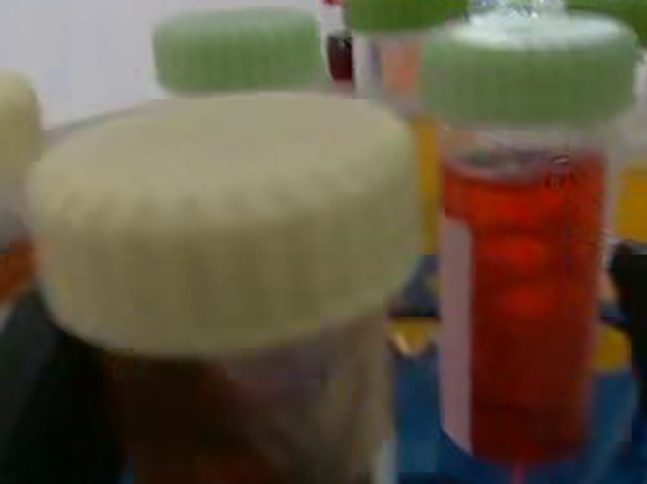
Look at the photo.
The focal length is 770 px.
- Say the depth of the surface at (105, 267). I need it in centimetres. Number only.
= 6.1
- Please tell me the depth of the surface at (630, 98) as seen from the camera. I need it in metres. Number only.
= 0.125
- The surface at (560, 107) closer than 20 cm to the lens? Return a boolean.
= True
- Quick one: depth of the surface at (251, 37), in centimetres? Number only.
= 14.6
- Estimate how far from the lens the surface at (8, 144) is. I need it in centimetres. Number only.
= 11.4
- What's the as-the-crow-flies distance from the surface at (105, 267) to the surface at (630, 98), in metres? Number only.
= 0.097
